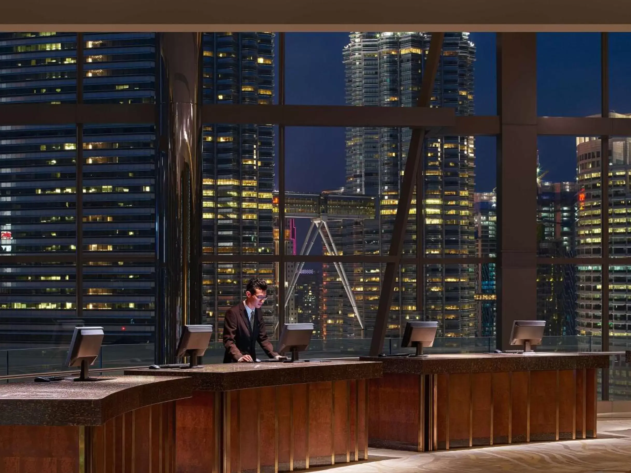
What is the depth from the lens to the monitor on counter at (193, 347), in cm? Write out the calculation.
Opposite edges: (200, 324), (188, 367)
Real size across the line of sight ≈ 35.5 cm
Size in the image = √((200 − 188)² + (367 − 324)²) = 45 px
Focal length ≈ 980 px
Distance from the camera = focal length × real size ÷ size in the image = 980 × 35.5 ÷ 45 = 773.1 cm
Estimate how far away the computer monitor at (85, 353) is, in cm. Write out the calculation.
Opposite edges: (88, 326), (79, 381)
Real size across the line of sight ≈ 37.1 cm
Size in the image = √((88 − 79)² + (381 − 326)²) = 56 px
Distance from the camera = focal length × real size ÷ size in the image = 980 × 37.1 ÷ 56 = 649.2 cm
